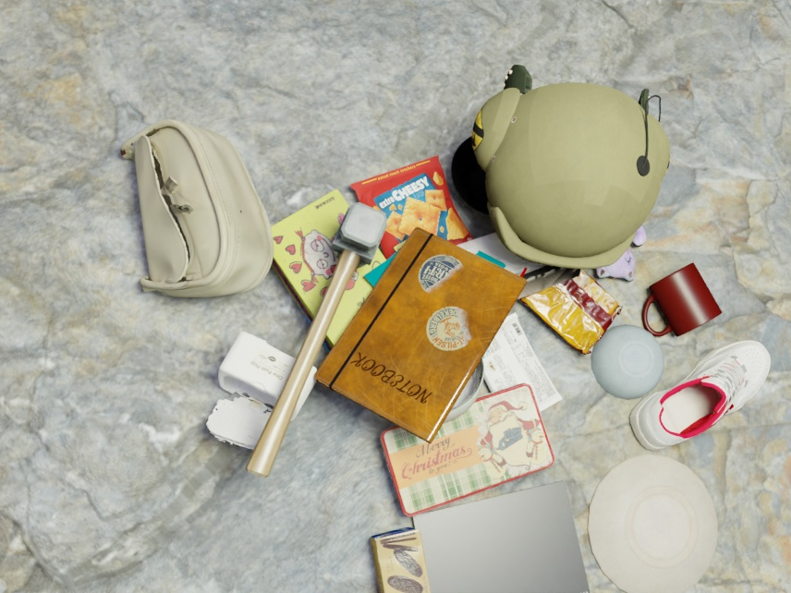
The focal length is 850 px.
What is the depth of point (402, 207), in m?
1.14
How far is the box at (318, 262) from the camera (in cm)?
109.1
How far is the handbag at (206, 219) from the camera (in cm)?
102.1
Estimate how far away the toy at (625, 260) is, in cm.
122.7
